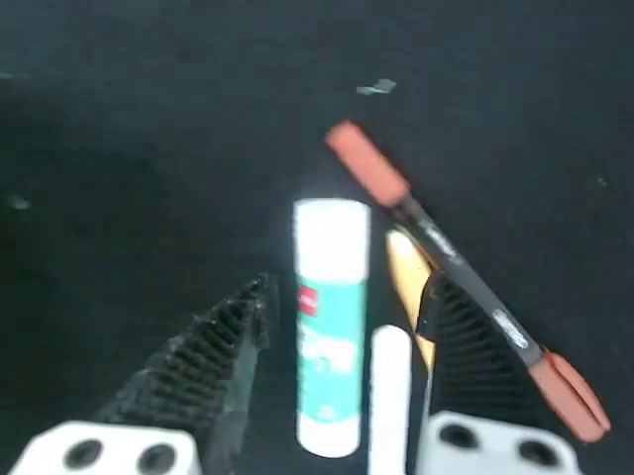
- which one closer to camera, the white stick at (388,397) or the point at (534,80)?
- the point at (534,80)
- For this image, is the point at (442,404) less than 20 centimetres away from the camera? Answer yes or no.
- yes
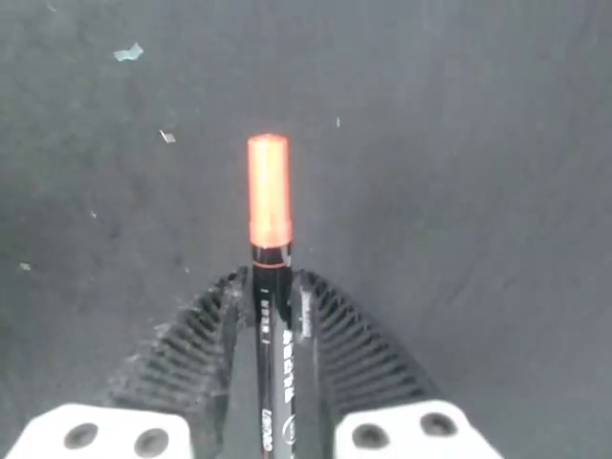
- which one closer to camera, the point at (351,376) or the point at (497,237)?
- the point at (351,376)
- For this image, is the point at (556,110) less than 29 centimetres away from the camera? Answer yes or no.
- yes
